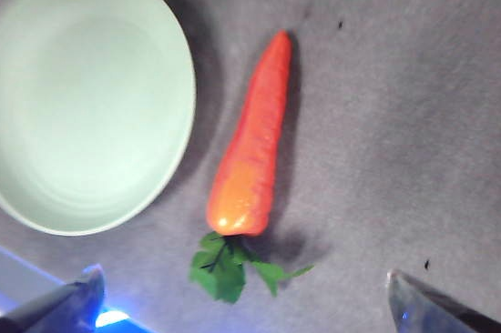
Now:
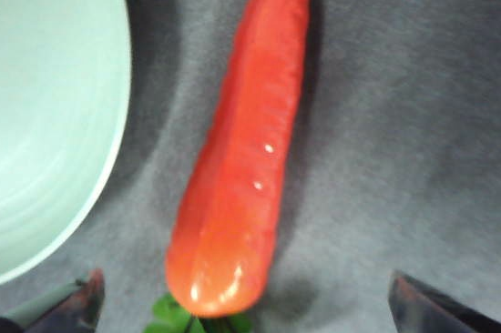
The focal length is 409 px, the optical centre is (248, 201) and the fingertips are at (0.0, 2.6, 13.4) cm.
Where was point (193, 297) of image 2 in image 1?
[220, 225]
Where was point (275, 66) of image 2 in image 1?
[268, 94]
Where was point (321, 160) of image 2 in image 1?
[304, 152]
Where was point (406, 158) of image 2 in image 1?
[355, 147]
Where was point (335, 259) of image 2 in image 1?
[316, 216]
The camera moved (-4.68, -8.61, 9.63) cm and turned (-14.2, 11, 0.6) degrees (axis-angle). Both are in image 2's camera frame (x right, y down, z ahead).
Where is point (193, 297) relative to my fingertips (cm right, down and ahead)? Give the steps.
Match in image 1: (220, 225)
Lens distortion: small
Without the rotation = (220, 225) rotated by (14.2, -11, -0.6) degrees = (137, 122)
Parallax in y = 122 - 297 = -175 px
Pixels from centre = 122 - 201 = -79 px
Depth = (focal length * move down - pixels from centre * move ahead) / parallax = (409 * (-8.61) - (-79) * 9.63) / (-175) = (-3521.49 - (-760.77)) / (-175) = -2760.72 / (-175) = 15.8 cm
Right of the camera = (x - centre x) * depth / focal length = (193 - 248) * 15.8 / 409 = -2.1 cm
Down from the camera = (y - centre y) * depth / focal length = (297 - 201) * 15.8 / 409 = 3.7 cm
Offset = (right, down, depth) - fingertips = (-2.1, 3.7, 15.8) - (0.0, 2.6, 13.4) = (-2.1, 1.1, 2.4) cm
Is that point where the fingertips would close? no
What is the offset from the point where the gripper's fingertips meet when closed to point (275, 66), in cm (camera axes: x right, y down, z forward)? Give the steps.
Match in image 1: (268, 94)
Lens distortion: small
Without the rotation = (268, 94) rotated by (14.2, -11, -0.6) degrees = (185, -26)
Parallax in y = -26 - 66 = -92 px
Pixels from centre = -26 - 201 = -227 px
Depth = (focal length * move down - pixels from centre * move ahead) / parallax = (409 * (-8.61) - (-227) * 9.63) / (-92) = (-3521.49 - (-2186.01)) / (-92) = -1335.48 / (-92) = 14.5 cm
Right of the camera = (x - centre x) * depth / focal length = (275 - 248) * 14.5 / 409 = 1.0 cm
Down from the camera = (y - centre y) * depth / focal length = (66 - 201) * 14.5 / 409 = -4.8 cm
Offset = (right, down, depth) - fingertips = (1.0, -4.8, 14.5) - (0.0, 2.6, 13.4) = (1.0, -7.4, 1.1) cm
Is that point where the fingertips would close? no
